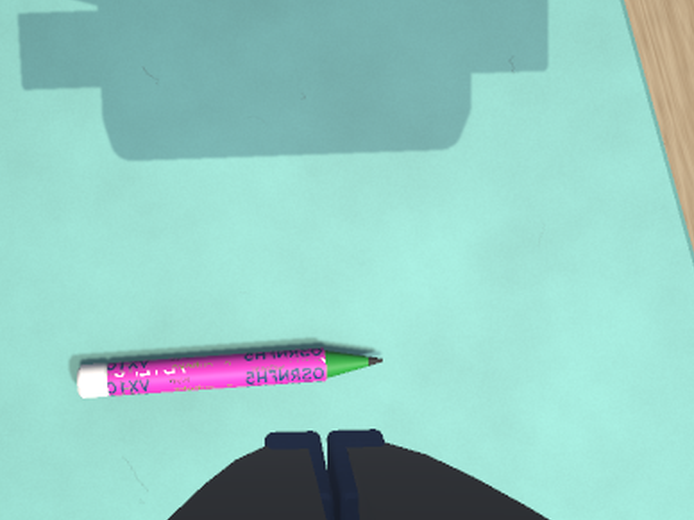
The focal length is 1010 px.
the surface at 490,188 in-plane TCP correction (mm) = right 67; up 15
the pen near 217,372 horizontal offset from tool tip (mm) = left 19
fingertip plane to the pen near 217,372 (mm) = 169
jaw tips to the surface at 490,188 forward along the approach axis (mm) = 178
